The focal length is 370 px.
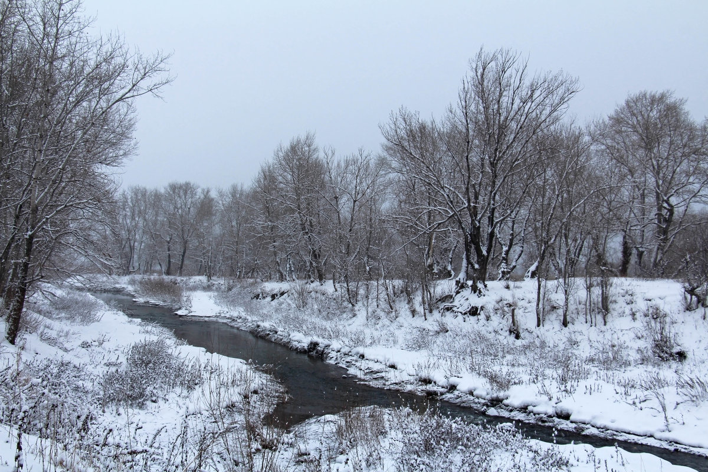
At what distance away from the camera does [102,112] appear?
11.2m

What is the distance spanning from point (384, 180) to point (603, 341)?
61.8 ft

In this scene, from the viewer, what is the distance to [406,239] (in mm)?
21469

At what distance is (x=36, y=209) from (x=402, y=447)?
1126cm

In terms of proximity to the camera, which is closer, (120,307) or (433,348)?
(433,348)

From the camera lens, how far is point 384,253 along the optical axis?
23.9m

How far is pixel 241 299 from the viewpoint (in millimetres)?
32469

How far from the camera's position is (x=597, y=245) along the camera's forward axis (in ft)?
63.4

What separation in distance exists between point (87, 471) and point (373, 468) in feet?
12.7

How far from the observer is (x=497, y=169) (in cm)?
1797

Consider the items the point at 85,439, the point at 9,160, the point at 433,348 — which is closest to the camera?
the point at 85,439

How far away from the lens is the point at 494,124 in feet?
58.6

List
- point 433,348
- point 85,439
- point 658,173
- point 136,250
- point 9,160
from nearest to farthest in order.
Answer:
point 85,439, point 9,160, point 433,348, point 658,173, point 136,250

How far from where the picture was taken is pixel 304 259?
32.3 meters

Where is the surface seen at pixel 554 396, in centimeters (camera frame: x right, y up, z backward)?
(509, -408, -943)

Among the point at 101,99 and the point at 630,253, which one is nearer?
the point at 101,99

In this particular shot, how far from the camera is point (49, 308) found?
60.0 ft

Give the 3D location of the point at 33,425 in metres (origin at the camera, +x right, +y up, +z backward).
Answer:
(-4.68, -2.77, -5.43)

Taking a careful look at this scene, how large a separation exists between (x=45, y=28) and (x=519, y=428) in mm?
15964

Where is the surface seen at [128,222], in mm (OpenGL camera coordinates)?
(-37065, 2277, -60969)

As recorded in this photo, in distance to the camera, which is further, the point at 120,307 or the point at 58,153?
the point at 120,307

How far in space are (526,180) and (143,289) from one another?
3865cm

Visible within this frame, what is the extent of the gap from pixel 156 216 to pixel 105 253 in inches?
2153
